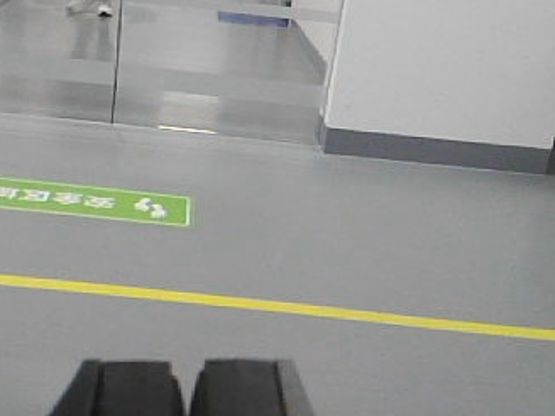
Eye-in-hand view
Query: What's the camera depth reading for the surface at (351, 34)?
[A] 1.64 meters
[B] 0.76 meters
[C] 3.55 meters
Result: C
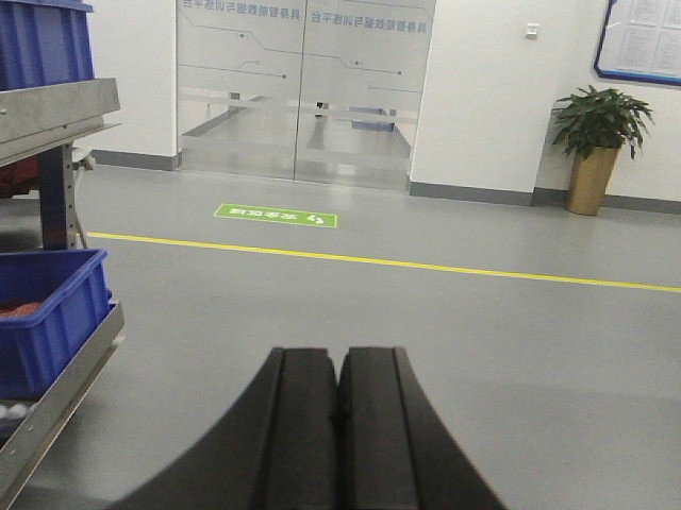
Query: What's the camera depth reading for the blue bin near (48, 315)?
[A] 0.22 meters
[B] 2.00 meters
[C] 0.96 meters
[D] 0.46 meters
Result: C
